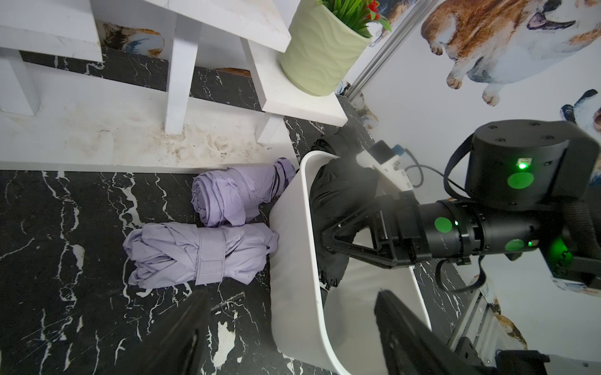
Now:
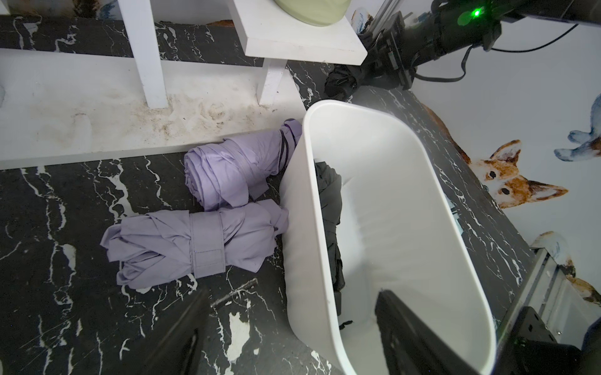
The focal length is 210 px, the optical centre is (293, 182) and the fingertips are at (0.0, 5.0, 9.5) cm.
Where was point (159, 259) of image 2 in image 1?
[171, 263]
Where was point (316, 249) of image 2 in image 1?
[306, 262]
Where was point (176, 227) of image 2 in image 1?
[188, 237]
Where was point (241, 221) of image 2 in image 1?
[241, 238]
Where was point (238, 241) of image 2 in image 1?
[236, 255]
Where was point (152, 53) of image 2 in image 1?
[184, 93]
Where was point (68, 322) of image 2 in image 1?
[70, 318]
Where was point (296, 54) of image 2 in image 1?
[297, 114]
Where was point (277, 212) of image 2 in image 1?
[270, 234]
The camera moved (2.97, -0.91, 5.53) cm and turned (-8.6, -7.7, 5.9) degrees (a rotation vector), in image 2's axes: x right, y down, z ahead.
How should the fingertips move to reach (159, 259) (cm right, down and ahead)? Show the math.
Match in image 1: (171, 263)
Lens distortion: small
With the camera's turn undone = (171, 263) rotated by (8.6, 7.7, -5.9) degrees = (217, 234)
Shift in x = 217 - 159 = 58 px
Pixels from centre = 217 - 293 = -76 px
Depth = (focal length * move right - pixels from centre * move ahead) / shift = (210 * 2.97 - (-76) * 5.53) / 58 = (623.7 - (-420.28)) / 58 = 1043.98 / 58 = 18.0 cm
Right of the camera: about -11.6 cm
Down from the camera: about 6.2 cm
From the fingertips = (right, down, depth) - fingertips = (-11.6, 6.2, 18.0) - (0.0, 5.0, 9.5) = (-11.6, 1.2, 8.5) cm
Between the fingers? no
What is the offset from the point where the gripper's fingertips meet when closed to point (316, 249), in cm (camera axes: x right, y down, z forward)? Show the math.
Match in image 1: (306, 262)
Lens distortion: small, but non-square pixels can throw off triangulation
Estimated depth: about 16.5 cm
Right of the camera: about 1.8 cm
Down from the camera: about 4.9 cm
From the fingertips = (right, down, depth) - fingertips = (1.8, 4.9, 16.5) - (0.0, 5.0, 9.5) = (1.8, -0.1, 7.0) cm
Between the fingers? no
